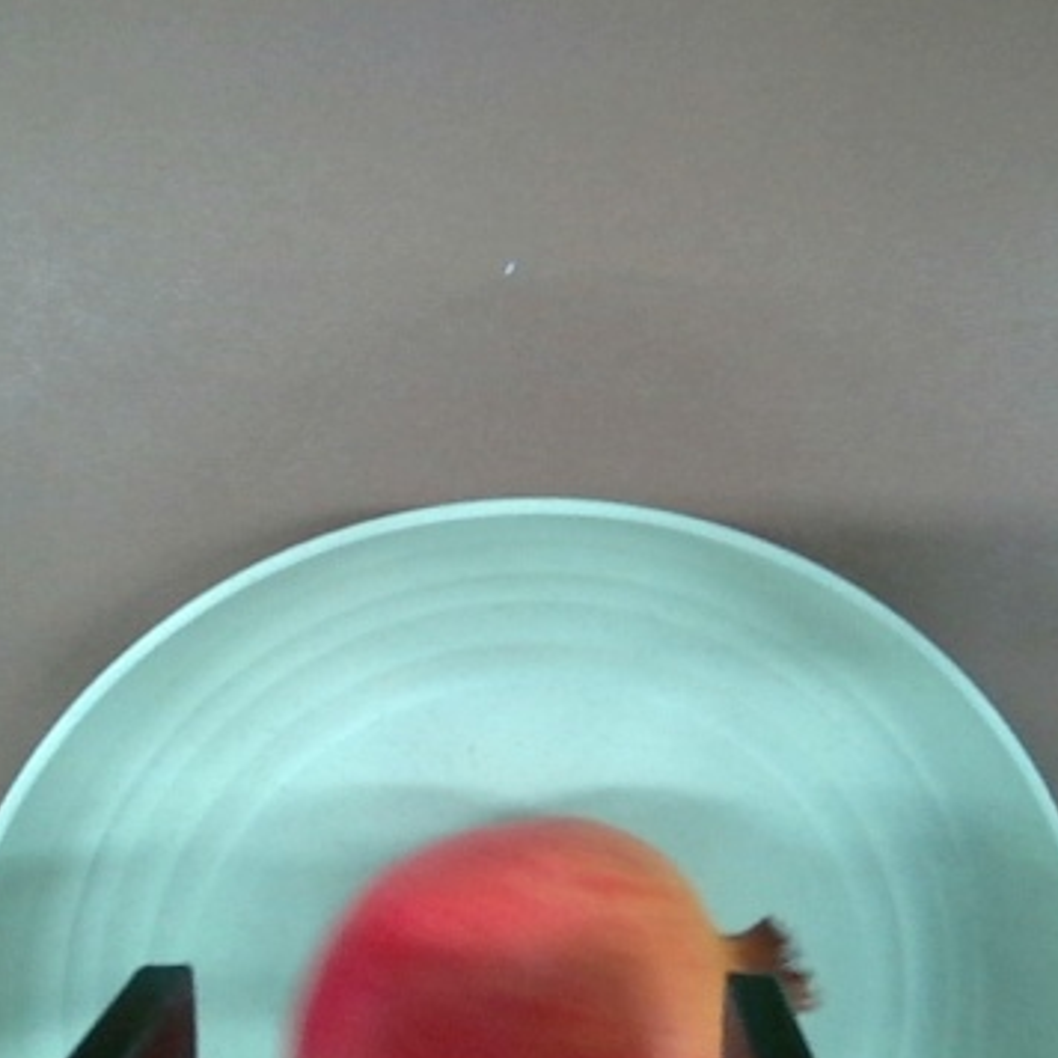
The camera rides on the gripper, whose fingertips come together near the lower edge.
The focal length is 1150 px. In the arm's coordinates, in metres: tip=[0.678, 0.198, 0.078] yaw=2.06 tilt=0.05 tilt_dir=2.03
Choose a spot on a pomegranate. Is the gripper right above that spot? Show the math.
Pomegranate: pixel (512, 1008)
Where the gripper would land: (466, 1014)
Error right in the picture ≈ 0.006 m
Error up in the picture ≈ 0.003 m
Picture right, in the arm's axes = (cos(yaw), sin(yaw)) = (cos(2.06), sin(2.06)) = (-0.470, 0.883)
Picture up, in the arm's axes = (-sin(yaw), cos(yaw)) = (-0.883, -0.470)
Move = error right · picture right + error up · picture up = 0.006 · (-0.470, 0.883) + 0.003 · (-0.883, -0.470) = (-0.005, 0.004) m
New position = tip + move = (0.678, 0.198) + (-0.005, 0.004) = (0.673, 0.202) m
Length of the move = √((-0.005)² + 0.004²) = 0.006 m
Lined up (within 0.02 m)? 0.006 < 0.02, so yes
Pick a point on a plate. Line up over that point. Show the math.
Plate: pixel (411, 679)
Where the gripper would land: (466, 1014)
Error right in the picture ≈ -0.011 m
Error up in the picture ≈ 0.035 m
Picture right, in the arm's axes = (cos(yaw), sin(yaw)) = (cos(2.06), sin(2.06)) = (-0.470, 0.883)
Picture up, in the arm's axes = (-sin(yaw), cos(yaw)) = (-0.883, -0.470)
Move = error right · picture right + error up · picture up = -0.011 · (-0.470, 0.883) + 0.035 · (-0.883, -0.470) = (-0.026, -0.026) m
New position = tip + move = (0.678, 0.198) + (-0.026, -0.026) = (0.652, 0.172) m
Length of the move = √((-0.026)² + (-0.026)²) = 0.037 m
Lined up to begin with (within 0.02 m)? 0.037 ≥ 0.02, so no
